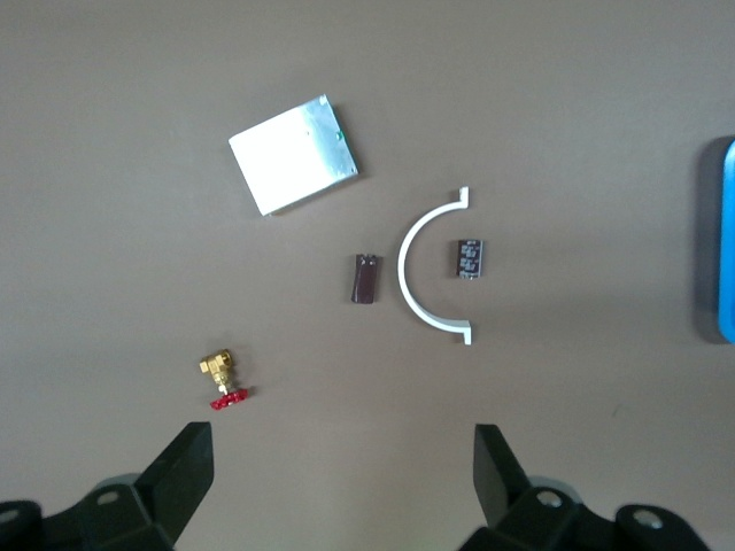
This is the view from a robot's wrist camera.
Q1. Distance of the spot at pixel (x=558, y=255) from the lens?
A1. It's 57.6 cm away.

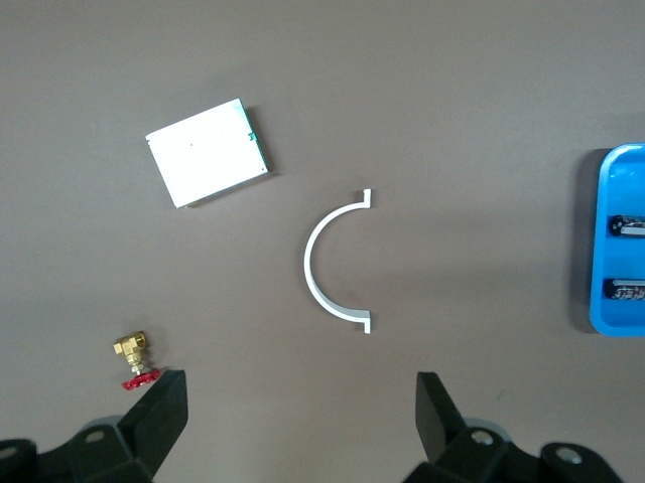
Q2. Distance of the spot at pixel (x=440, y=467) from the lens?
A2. It's 8.6 cm away.

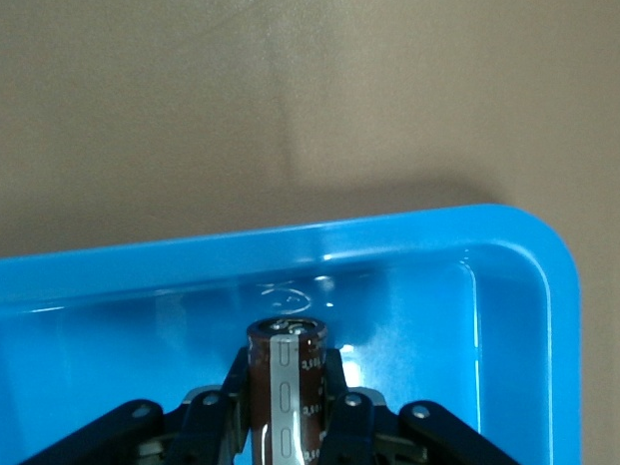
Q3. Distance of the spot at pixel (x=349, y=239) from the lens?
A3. It's 12.4 cm away.

